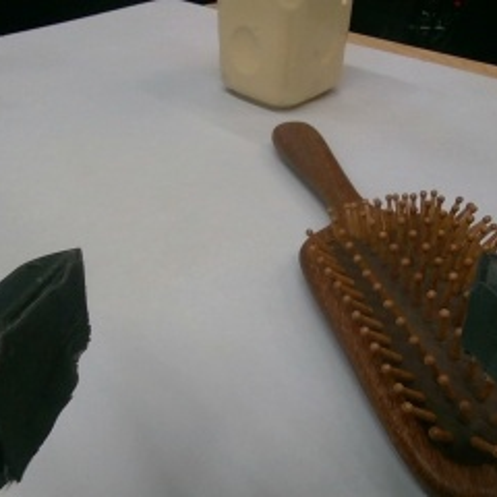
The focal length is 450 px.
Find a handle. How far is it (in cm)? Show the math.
Location: (301, 145)
Endpoints: (299, 176), (331, 154)
Size in pixels = sqrt((331 - 299)**2 + (176 - 154)**2) = 39 px
True size ~ 2.3 cm
Distance = focal length * true size / size in pixels = 450 * 2.3 / 39 = 26.5 cm
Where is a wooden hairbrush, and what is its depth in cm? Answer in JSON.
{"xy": [390, 261], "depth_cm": 18.2}
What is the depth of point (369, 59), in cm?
44.2
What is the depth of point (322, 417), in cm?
15.9
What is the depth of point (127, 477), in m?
0.145
